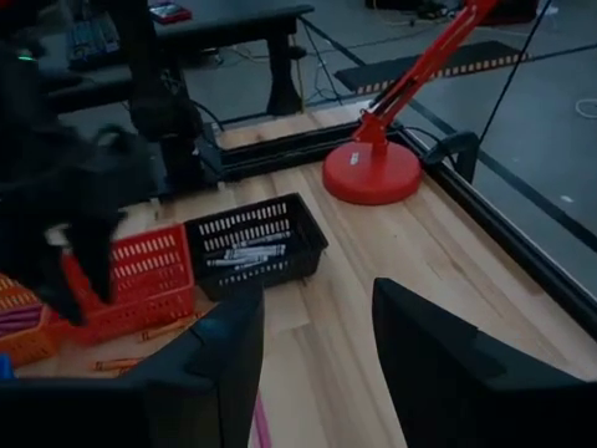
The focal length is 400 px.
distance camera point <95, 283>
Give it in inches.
13.0

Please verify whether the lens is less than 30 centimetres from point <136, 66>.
no

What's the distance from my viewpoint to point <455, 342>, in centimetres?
7.0

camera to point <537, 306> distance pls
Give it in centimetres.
43.0

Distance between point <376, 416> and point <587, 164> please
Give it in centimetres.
221.8

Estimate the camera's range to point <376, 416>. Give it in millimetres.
355

